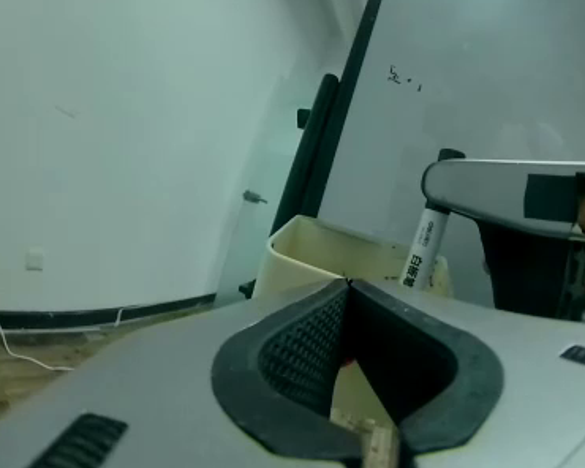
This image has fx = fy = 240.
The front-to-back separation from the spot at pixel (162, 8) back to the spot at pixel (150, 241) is 628 millimeters.
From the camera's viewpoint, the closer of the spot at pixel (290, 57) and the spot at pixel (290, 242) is the spot at pixel (290, 242).
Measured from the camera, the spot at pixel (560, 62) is 135 millimeters away.
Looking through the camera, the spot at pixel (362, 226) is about 230 millimeters away.
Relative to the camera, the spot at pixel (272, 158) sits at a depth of 2239 millimeters.
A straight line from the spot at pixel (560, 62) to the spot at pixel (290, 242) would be 420 millimeters long.
